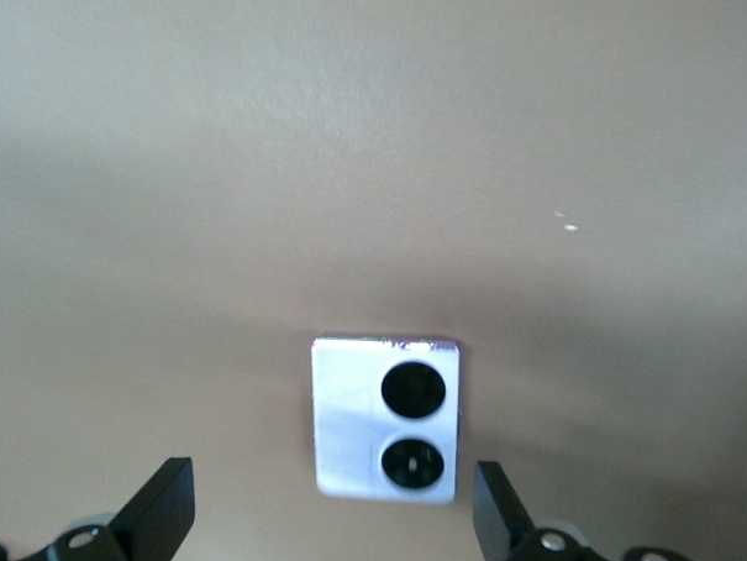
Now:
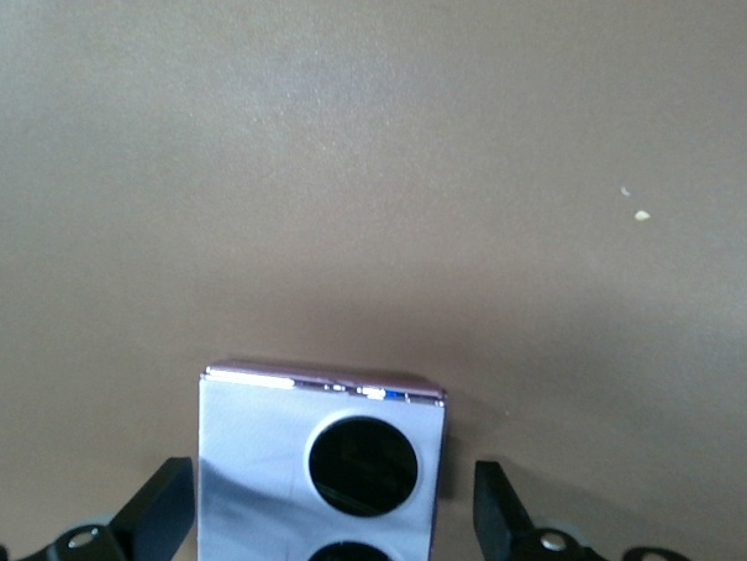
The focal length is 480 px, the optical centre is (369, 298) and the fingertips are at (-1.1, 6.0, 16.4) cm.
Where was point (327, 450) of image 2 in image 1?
[392, 381]
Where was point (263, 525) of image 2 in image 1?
[355, 431]
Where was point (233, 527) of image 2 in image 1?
[337, 434]
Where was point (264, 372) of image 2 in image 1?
[351, 339]
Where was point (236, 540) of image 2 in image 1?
[339, 442]
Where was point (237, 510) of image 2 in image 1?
[339, 424]
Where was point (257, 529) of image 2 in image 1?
[352, 434]
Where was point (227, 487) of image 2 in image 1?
[332, 410]
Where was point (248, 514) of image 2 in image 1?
[346, 425]
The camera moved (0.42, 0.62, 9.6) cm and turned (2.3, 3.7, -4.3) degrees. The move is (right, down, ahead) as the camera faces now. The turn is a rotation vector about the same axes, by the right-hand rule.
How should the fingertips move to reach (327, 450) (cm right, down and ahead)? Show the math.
In image 1: (392, 381)
Lens distortion: small
Corrected for the turn = (392, 381) rotated by (-2.3, -3.7, 4.3) degrees = (354, 401)
Disparity in y = 401 - 450 = -49 px
Pixels from centre = 401 - 298 = 103 px
Depth = (focal length * move down - pixels from centre * move ahead) / disparity = (480 * 0.62 - 103 * 9.6) / (-49) = (297.6 - 988.8) / (-49) = -691.2 / (-49) = 14.1 cm
Right of the camera = (x - centre x) * depth / focal length = (327 - 369) * 14.1 / 480 = -1.2 cm
Down from the camera = (y - centre y) * depth / focal length = (450 - 298) * 14.1 / 480 = 4.5 cm
Offset = (right, down, depth) - fingertips = (-1.2, 4.5, 14.1) - (-1.1, 6.0, 16.4) = (-0.1, -1.5, -2.3) cm
Between the fingers? maybe
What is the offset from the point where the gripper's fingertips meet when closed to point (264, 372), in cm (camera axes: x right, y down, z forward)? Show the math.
In image 1: (351, 339)
Lens distortion: small
Corrected for the turn = (351, 339) rotated by (-2.3, -3.7, 4.3) degrees = (316, 356)
Disparity in x = 316 - 264 = 52 px
Pixels from centre = 316 - 369 = -53 px
Depth = (focal length * move right - pixels from centre * move ahead) / disparity = (480 * 0.42 - (-53) * 9.6) / 52 = (201.6 - (-508.8)) / 52 = 710.4 / 52 = 13.7 cm
Right of the camera = (x - centre x) * depth / focal length = (264 - 369) * 13.7 / 480 = -3.0 cm
Down from the camera = (y - centre y) * depth / focal length = (372 - 298) * 13.7 / 480 = 2.1 cm
Offset = (right, down, depth) - fingertips = (-3.0, 2.1, 13.7) - (-1.1, 6.0, 16.4) = (-1.9, -3.9, -2.7) cm
Between the fingers? no
